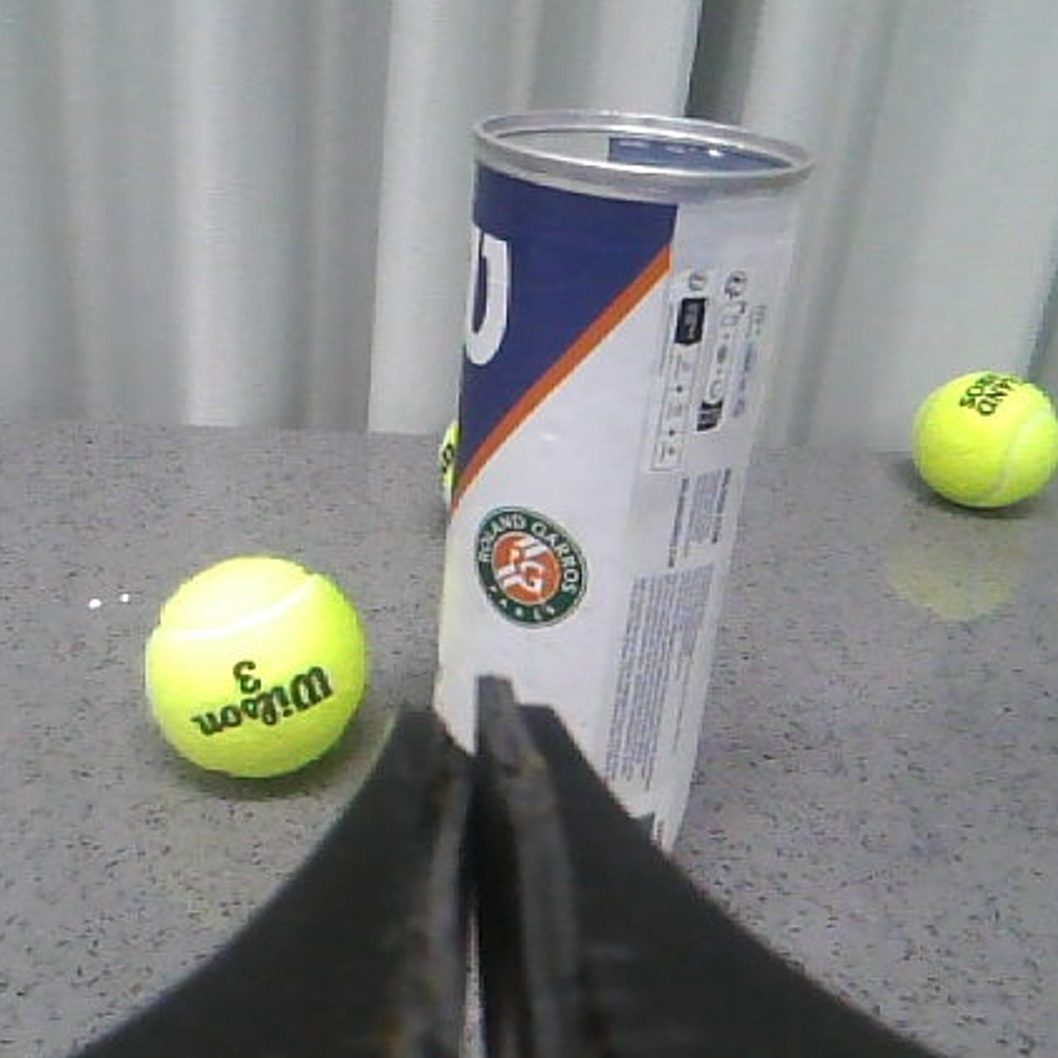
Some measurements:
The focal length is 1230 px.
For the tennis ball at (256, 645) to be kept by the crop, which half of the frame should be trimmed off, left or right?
right
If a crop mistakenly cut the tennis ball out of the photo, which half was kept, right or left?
right
